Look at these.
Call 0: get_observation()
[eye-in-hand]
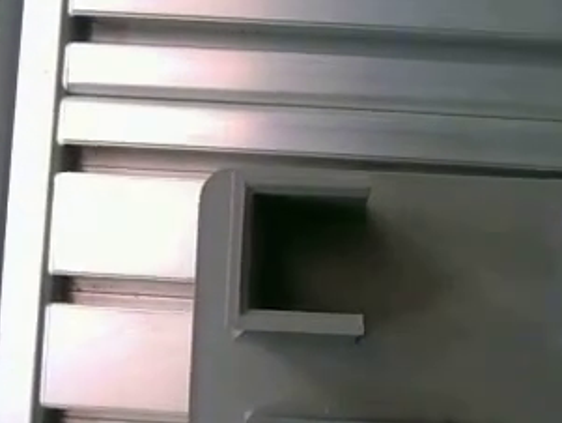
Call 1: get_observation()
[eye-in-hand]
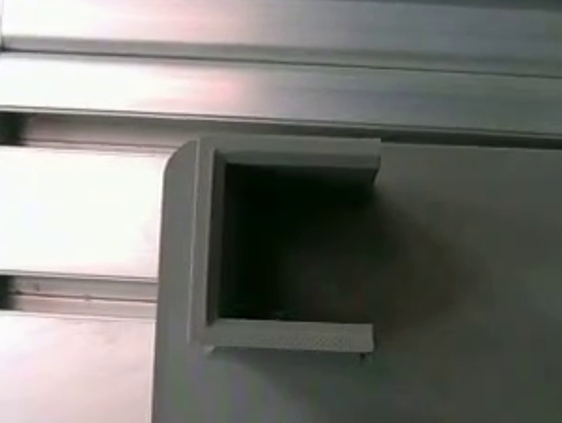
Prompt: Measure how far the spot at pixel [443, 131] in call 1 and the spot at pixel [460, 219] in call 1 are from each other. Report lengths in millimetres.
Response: 23 millimeters

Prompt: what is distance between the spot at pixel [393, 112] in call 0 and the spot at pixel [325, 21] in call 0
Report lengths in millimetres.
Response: 35 millimeters

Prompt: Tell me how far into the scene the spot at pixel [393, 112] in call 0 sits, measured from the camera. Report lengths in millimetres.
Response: 227 millimeters

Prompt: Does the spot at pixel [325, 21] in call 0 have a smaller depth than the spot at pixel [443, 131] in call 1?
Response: no

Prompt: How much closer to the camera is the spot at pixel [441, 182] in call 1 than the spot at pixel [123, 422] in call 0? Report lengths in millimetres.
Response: 46 millimeters

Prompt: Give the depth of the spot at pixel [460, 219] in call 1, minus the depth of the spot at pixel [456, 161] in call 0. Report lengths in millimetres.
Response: -53 millimeters

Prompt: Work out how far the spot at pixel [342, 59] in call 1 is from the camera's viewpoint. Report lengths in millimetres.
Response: 185 millimeters

